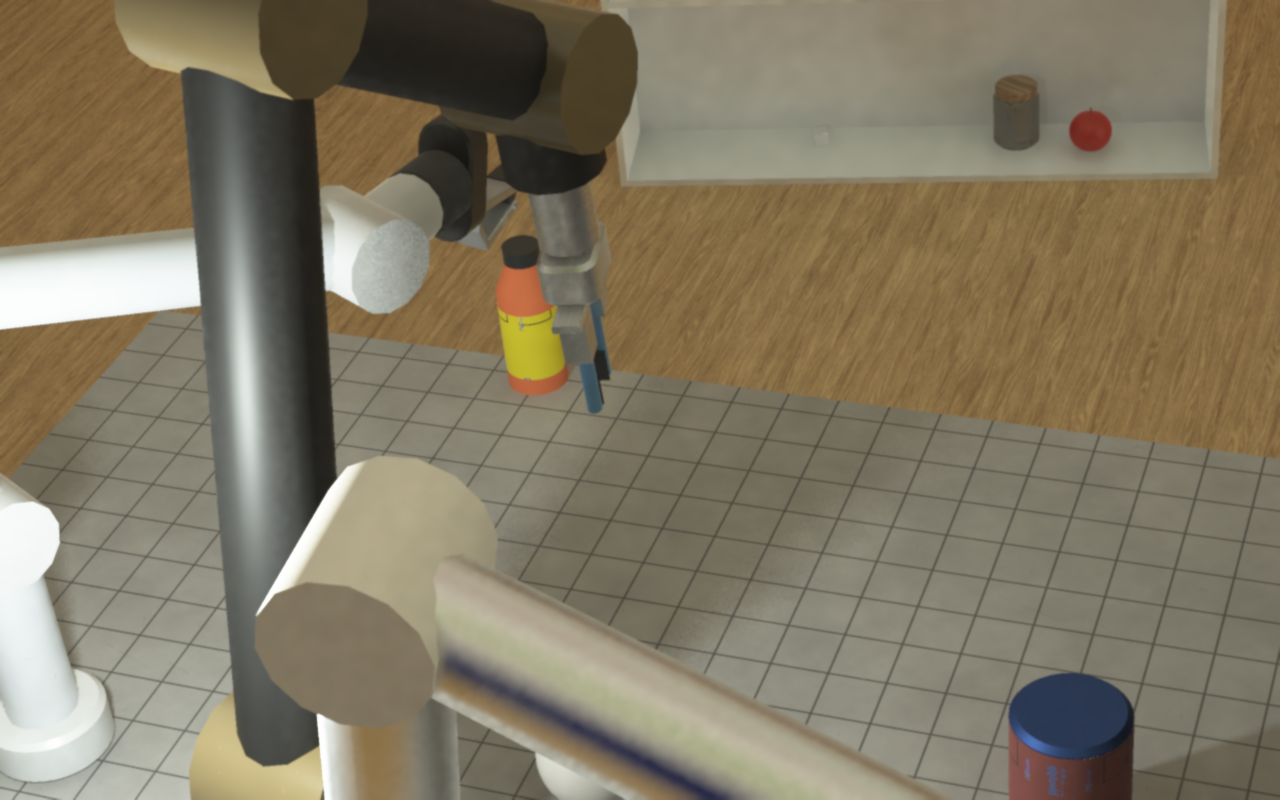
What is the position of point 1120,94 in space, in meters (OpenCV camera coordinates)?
(0.714, -0.454, 3.643)

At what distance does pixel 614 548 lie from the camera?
1.798 metres

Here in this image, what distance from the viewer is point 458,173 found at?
1.641 meters

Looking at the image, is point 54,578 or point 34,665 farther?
point 54,578

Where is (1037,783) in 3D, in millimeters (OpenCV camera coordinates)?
(235, 227, 1452)

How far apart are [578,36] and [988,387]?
70.29 inches

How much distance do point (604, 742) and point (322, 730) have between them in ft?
0.584

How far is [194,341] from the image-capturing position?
207.9 cm

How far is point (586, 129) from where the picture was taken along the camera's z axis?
149.2 cm

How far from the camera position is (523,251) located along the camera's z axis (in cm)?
190.7

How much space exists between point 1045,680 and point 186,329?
91.2 cm

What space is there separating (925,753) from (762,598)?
0.639ft

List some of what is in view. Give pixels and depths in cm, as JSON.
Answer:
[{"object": "bottle", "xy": [528, 322], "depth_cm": 192.7}]

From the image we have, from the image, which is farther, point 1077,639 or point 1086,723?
point 1077,639

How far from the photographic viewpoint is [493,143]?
12.519ft

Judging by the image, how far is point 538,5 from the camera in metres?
1.492

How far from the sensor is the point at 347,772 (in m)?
1.222

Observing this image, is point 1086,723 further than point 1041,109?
No
